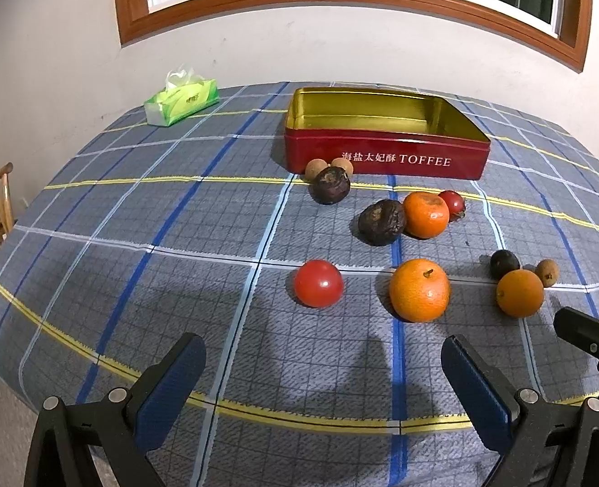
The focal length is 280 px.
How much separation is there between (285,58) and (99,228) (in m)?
0.658

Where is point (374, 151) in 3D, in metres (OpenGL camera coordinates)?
(0.075, 0.095, -0.268)

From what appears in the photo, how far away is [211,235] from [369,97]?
0.319m

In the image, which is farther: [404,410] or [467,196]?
[467,196]

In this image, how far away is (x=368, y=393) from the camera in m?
0.137

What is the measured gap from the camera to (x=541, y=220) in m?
0.227

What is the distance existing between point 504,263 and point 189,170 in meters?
0.346

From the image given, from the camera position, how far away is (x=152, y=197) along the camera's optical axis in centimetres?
28.8

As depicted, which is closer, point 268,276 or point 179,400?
point 179,400

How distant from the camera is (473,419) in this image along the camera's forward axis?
65 millimetres

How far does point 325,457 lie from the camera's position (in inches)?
4.45

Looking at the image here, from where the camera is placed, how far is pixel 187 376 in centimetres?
8.3

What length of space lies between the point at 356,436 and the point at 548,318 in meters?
0.178

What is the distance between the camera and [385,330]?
0.164 metres

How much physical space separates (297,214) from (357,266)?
7.5cm

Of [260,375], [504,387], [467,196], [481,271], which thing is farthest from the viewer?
[467,196]

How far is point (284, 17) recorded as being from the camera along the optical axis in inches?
22.53

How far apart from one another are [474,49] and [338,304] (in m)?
0.833

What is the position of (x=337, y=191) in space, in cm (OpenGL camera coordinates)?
(3.4, 4.6, -24.5)

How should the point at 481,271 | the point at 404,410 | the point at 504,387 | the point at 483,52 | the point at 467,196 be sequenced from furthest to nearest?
the point at 483,52 → the point at 467,196 → the point at 481,271 → the point at 404,410 → the point at 504,387

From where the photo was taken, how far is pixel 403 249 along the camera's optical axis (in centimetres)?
21.1

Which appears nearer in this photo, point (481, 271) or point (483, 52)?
point (481, 271)

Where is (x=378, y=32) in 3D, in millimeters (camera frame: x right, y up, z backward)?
(195, 568, -570)
